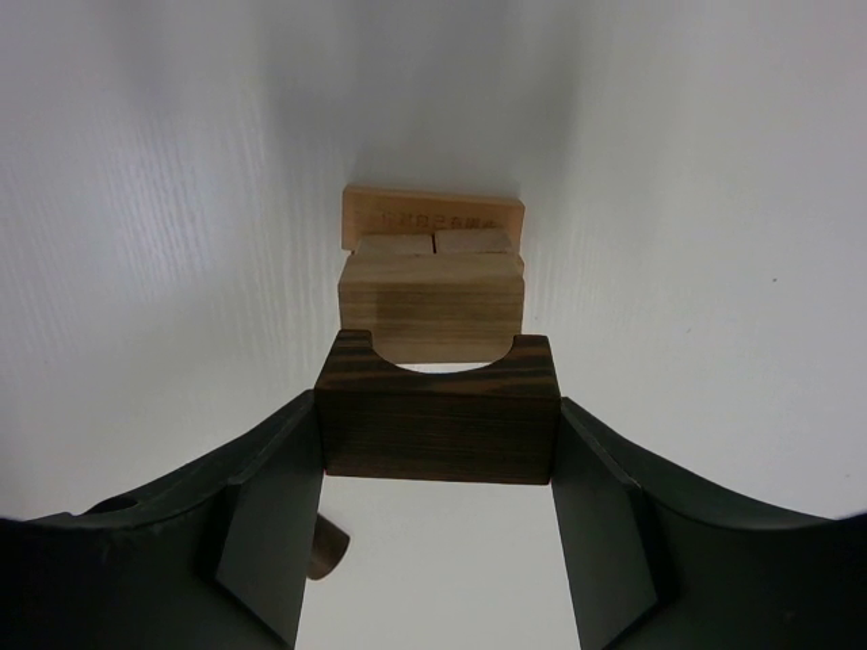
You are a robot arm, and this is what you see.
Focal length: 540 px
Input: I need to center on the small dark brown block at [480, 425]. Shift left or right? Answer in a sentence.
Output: Aligning the TCP with the small dark brown block at [480, 425] requires a shift to the right.
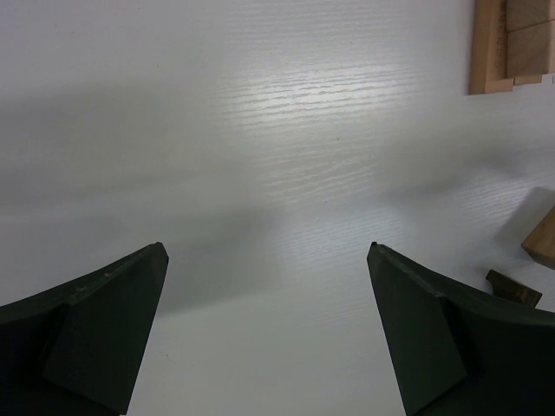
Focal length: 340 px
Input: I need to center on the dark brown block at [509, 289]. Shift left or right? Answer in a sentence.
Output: Aligning the TCP with the dark brown block at [509, 289] requires a shift to the right.
